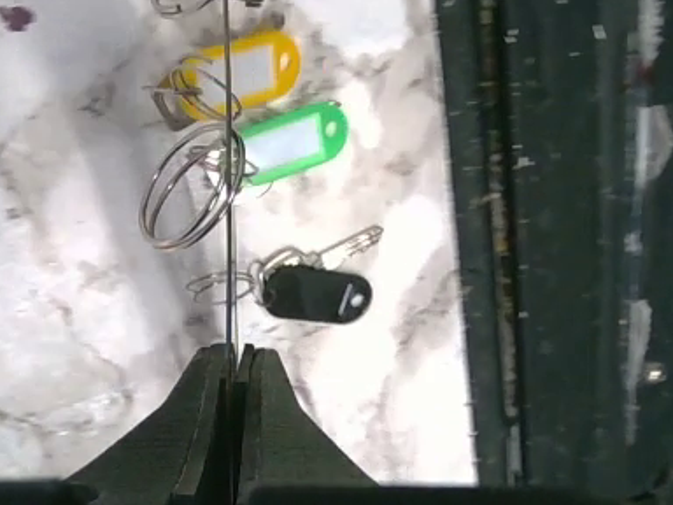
Trimming the picture strip by strip from its bottom, does the yellow tag @ (263, 58) survive longer than the black-tagged key @ (298, 291)?
Yes.
If a horizontal line sweeps up the photo from its bottom edge, which would it touch first, the yellow tag @ (263, 58) or the black-tagged key @ (298, 291)?
The black-tagged key.
